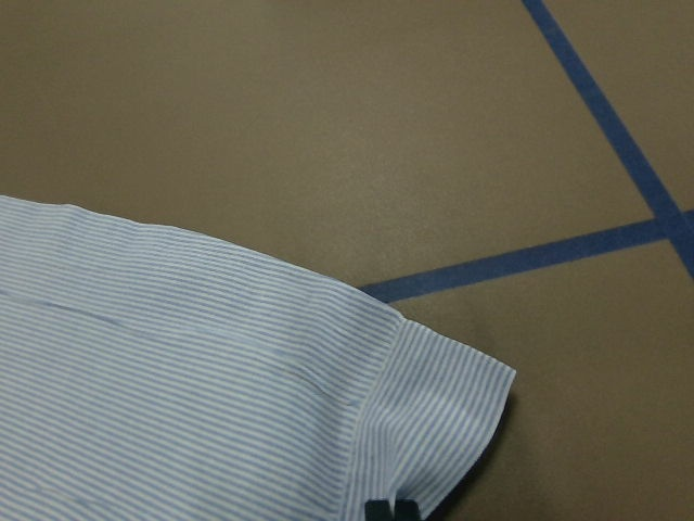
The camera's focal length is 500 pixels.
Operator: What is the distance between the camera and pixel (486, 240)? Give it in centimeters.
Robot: 20.7 cm
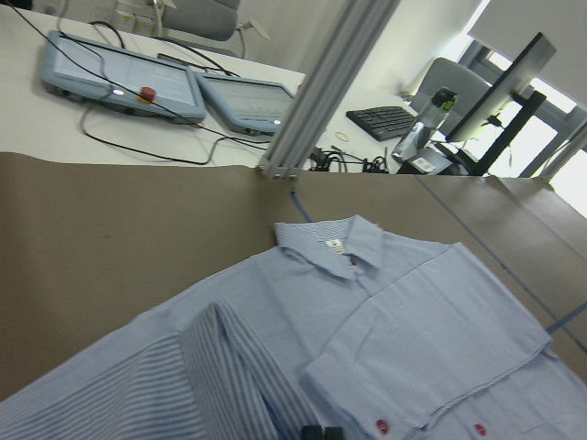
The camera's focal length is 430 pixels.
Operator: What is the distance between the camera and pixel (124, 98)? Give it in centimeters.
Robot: 77.6 cm
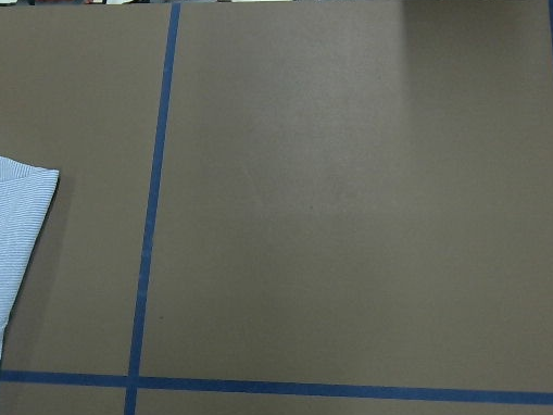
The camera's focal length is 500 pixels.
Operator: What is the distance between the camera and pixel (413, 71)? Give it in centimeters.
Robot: 51.8 cm
